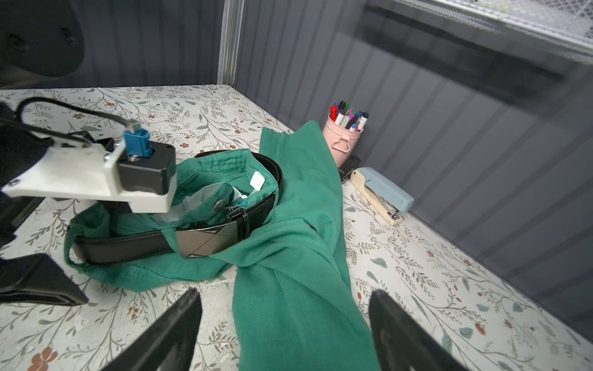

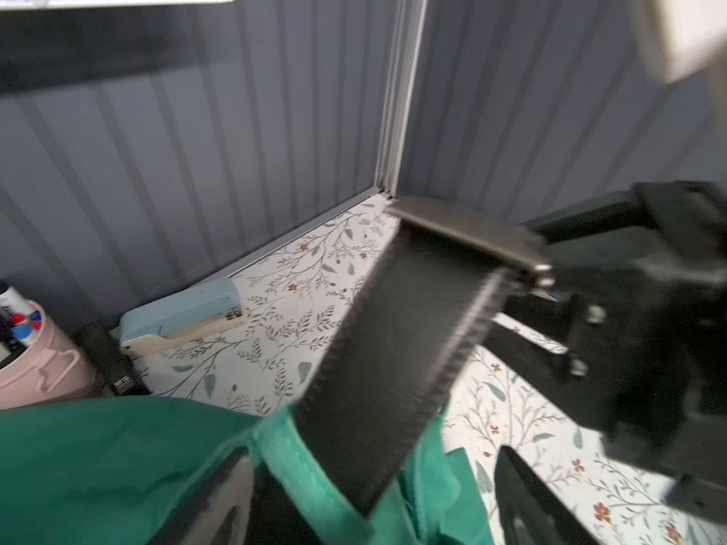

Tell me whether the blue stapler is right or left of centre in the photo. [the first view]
right
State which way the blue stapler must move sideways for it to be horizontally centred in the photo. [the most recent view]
right
